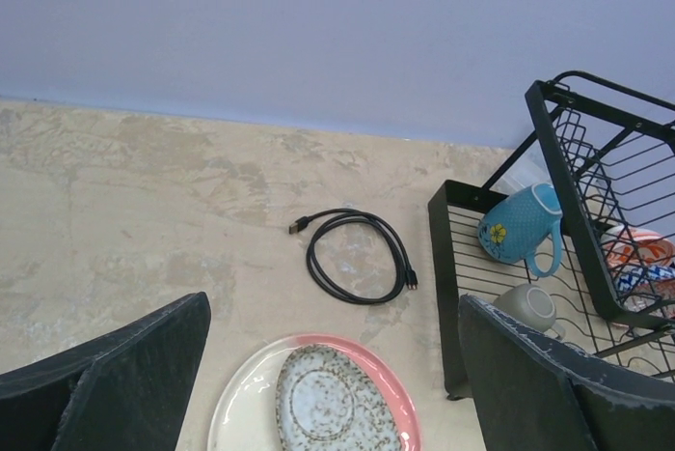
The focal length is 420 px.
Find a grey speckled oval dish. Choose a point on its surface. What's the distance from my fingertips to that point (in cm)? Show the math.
Where the fingertips would meet: pixel (331, 302), depth ≈ 14.8 cm
Grey speckled oval dish: pixel (334, 415), depth ≈ 40.9 cm
Ahead = object depth - fingertip depth = 40.9 - 14.8 = 26.1 cm
Right of the fingertips ≈ -1.1 cm
Down from the fingertips ≈ 15.5 cm
Total distance = √(ahead² + right² + down²) = √(26.1² + (-1.1)² + 15.5²) = 30.4 cm
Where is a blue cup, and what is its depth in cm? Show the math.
Location: (522, 221)
Edges: (477, 231), (559, 229)
Size in pixels = √((559 - 477)² + (231 - 229)²) = 82 px
Real size ≈ 10.6 cm
Depth = focal length × real size / size in pixels = 420 × 10.6 / 82 = 54.3 cm
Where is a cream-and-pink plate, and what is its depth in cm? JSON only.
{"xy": [243, 435], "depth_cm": 37.8}
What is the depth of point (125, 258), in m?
0.439
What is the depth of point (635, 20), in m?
0.609
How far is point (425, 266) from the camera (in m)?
0.570
